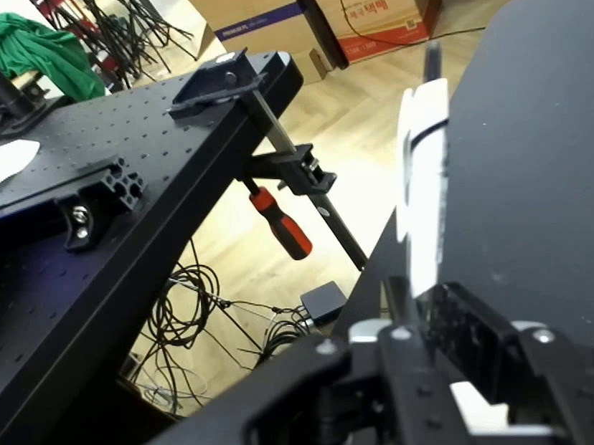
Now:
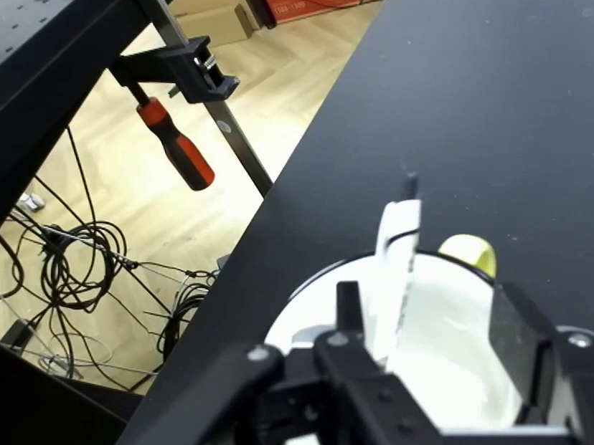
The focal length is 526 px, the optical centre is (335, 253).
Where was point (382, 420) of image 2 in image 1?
on the gripper
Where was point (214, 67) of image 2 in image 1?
[317, 169]
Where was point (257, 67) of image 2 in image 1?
[332, 107]
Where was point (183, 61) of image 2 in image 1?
[292, 165]
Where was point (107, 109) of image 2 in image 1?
hidden
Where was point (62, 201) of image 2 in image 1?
hidden
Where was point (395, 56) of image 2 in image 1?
[471, 138]
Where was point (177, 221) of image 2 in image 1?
[262, 258]
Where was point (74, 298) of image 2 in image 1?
[176, 335]
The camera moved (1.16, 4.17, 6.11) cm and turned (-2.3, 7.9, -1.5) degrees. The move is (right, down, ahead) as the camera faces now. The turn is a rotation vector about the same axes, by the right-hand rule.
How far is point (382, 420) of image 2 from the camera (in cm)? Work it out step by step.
In image 1: it moves with the camera, so can't triangulate
Depth by eye ≈ 9.0 cm
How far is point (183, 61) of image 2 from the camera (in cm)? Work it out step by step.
In image 1: (292, 165)
Lens distortion: small
Without the rotation = (292, 165) rotated by (2.3, -7.9, 1.5) degrees = (220, 139)
Shift in y = 139 − 61 = 78 px
Pixels from centre = 139 − 253 = -114 px
Depth = (focal length × move down − pixels from centre × move ahead) / shift = (526 × 4.17 − (-114) × 6.11) / 78 = (2193.42 − (-696.54)) / 78 = 2889.96 / 78 = 37.1 cm
